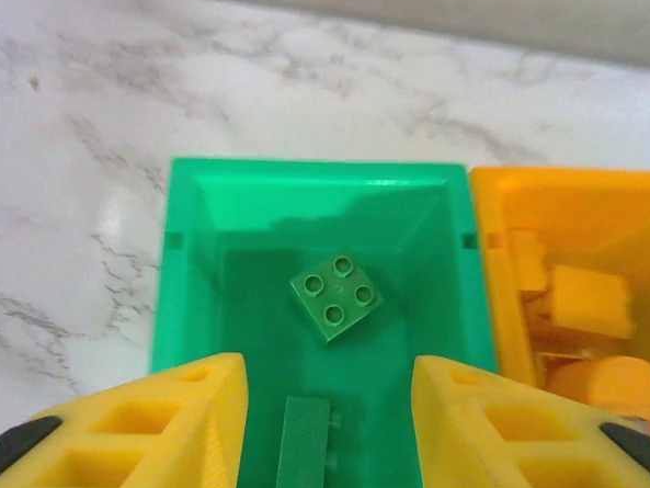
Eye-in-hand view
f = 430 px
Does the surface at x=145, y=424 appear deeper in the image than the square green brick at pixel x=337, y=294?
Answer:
no
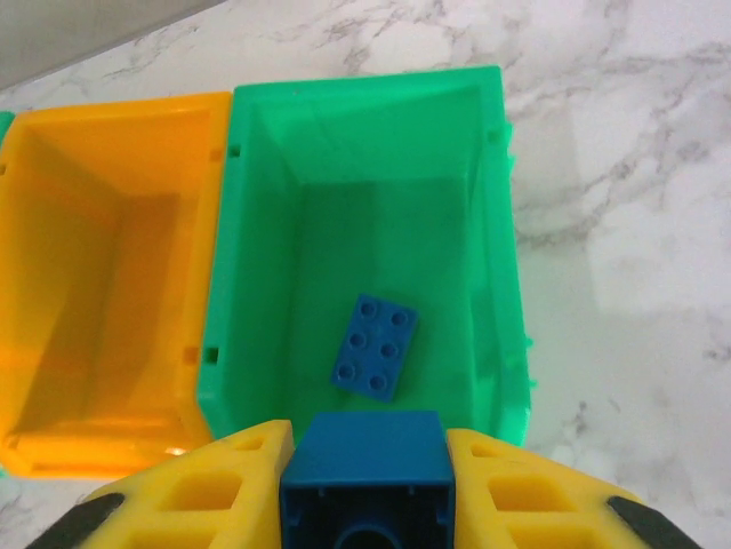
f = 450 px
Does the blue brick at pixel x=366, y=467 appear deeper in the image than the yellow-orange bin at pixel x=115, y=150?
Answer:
no
